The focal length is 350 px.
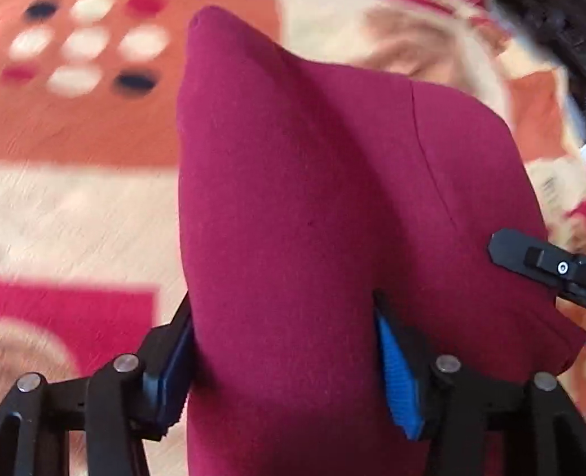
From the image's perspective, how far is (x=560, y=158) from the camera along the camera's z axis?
1.314ft

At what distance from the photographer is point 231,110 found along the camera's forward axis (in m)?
0.123

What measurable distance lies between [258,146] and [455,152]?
109mm

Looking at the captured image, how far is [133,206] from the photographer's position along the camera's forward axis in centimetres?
20.5

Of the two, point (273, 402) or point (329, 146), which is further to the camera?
point (329, 146)

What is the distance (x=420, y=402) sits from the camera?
0.071 metres

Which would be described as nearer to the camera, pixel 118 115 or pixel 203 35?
pixel 203 35

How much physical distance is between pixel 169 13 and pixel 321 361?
0.969ft

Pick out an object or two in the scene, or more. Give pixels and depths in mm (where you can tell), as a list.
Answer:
- dark red garment (328,182): 121 mm
- dark carved headboard (559,29)

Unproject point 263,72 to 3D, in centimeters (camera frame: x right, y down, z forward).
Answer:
(-1.3, -7.1, 13.6)

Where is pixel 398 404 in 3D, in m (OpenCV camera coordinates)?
(0.028, 0.045, 0.082)

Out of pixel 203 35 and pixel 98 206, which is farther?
pixel 98 206

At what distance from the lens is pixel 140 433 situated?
0.220ft

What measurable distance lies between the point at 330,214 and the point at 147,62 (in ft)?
0.739

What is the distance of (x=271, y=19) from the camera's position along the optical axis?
268 millimetres

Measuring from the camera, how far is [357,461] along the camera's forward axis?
0.090 meters

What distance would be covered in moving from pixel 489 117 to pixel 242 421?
196mm

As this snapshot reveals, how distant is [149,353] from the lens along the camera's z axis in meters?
0.083
